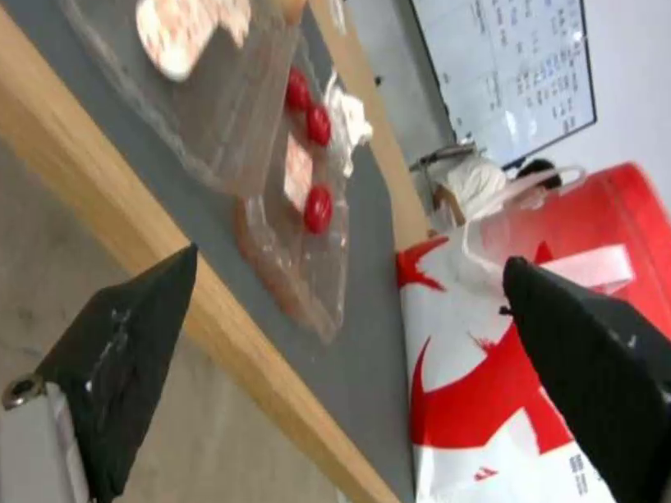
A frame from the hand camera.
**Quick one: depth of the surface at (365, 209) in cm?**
52 cm.

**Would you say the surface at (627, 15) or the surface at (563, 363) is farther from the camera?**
The surface at (627, 15).

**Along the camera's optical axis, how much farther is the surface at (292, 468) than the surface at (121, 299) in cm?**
148 cm.

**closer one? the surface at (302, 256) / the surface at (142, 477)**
The surface at (302, 256).

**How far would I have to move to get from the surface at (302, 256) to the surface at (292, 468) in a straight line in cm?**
144 cm.

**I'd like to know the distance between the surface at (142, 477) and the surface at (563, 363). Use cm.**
109 cm.

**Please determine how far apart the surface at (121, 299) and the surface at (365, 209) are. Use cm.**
44 cm.

